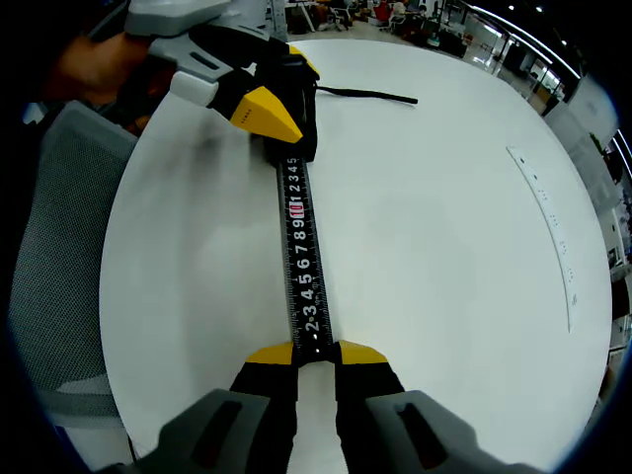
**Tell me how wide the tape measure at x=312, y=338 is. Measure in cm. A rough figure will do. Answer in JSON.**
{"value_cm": 2}

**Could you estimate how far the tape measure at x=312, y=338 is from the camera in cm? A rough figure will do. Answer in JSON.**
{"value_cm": 11}

